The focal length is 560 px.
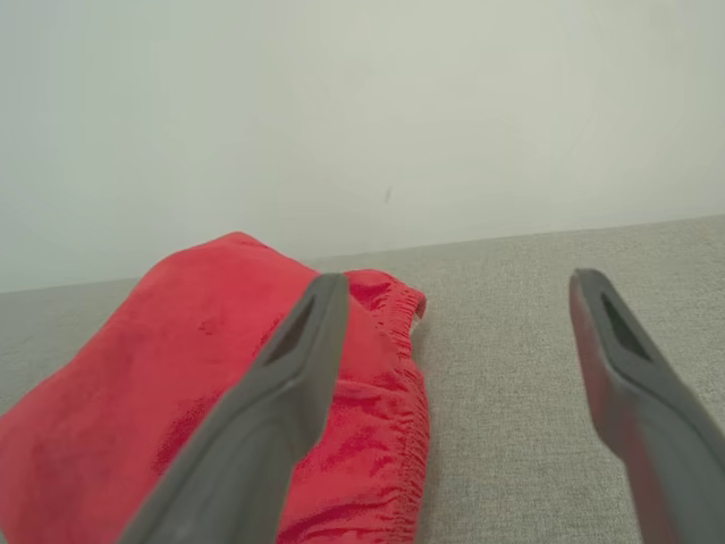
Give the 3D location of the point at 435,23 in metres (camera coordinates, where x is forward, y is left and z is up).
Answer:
(0.553, -0.072, 0.249)

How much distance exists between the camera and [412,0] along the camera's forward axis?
0.55m

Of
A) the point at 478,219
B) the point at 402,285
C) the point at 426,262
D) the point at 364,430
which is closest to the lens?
the point at 364,430

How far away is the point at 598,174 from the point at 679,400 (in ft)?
1.84

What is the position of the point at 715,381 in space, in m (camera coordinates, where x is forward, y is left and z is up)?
(0.249, -0.175, -0.055)

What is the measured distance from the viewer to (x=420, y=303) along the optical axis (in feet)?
1.09

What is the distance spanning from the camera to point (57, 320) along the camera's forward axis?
489 mm

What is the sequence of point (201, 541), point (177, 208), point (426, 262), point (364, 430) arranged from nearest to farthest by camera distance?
point (201, 541)
point (364, 430)
point (426, 262)
point (177, 208)

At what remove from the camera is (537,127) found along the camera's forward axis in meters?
0.57

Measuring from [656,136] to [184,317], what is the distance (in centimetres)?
51.4

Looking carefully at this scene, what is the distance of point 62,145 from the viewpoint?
70.4 centimetres

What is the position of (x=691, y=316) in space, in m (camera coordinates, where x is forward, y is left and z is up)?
(0.297, -0.192, -0.026)

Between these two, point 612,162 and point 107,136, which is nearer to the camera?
point 612,162

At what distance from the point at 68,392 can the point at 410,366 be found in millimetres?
131

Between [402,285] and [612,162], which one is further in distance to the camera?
[612,162]

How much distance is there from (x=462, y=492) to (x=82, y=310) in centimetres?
37.9

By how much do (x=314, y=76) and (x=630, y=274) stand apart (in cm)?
39.6

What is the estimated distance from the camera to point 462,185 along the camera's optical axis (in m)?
0.62

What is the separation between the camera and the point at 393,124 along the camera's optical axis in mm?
606

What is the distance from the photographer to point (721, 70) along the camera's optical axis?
1.646 feet

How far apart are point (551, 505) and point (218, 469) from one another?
0.602 ft

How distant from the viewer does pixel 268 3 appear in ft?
1.92

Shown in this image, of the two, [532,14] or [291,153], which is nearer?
[532,14]
